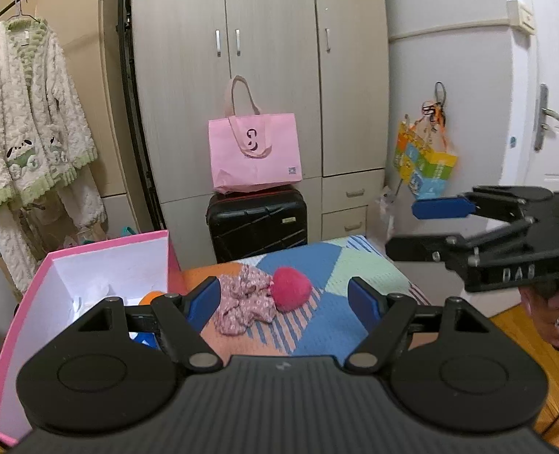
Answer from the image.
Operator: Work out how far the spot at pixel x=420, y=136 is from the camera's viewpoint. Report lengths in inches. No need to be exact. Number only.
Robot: 31
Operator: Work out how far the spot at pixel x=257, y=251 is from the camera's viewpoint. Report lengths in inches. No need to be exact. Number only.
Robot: 38
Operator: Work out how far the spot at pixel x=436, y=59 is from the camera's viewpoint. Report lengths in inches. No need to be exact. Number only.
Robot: 28
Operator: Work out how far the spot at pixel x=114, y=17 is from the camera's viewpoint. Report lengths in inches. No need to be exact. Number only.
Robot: 29
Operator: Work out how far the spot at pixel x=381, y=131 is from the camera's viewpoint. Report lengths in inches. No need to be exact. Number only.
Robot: 44
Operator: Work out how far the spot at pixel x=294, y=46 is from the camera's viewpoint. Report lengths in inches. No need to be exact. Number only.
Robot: 34
